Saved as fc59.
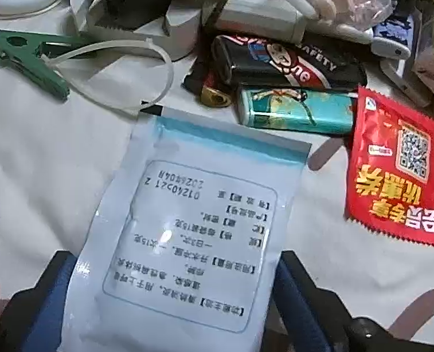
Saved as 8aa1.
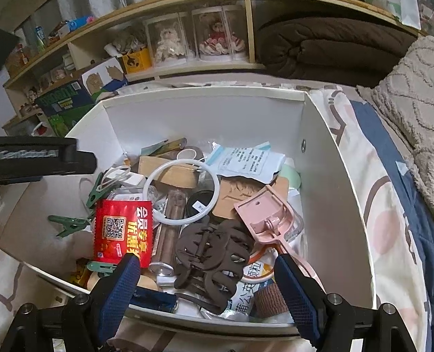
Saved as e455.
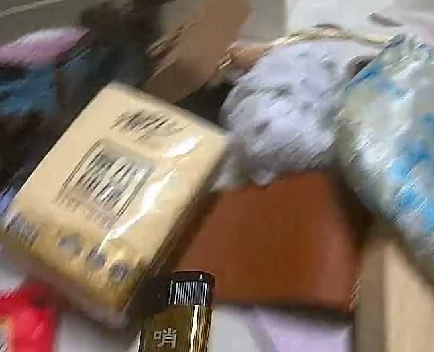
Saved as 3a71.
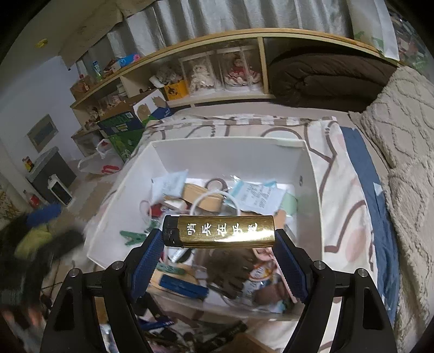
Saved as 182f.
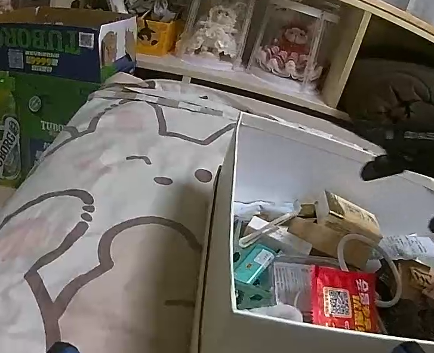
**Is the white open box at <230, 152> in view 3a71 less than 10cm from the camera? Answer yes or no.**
No

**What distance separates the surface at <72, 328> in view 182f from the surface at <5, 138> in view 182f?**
Roughly 57.0cm

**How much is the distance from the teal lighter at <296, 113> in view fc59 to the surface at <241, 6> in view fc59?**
Roughly 5.1cm

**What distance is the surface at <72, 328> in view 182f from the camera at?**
Roughly 23.8cm

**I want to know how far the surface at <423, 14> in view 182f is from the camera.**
Roughly 92.5cm

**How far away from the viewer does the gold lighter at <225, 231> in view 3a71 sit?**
Roughly 10.8cm

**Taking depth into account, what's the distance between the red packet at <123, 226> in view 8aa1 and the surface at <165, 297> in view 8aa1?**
Roughly 7.7cm

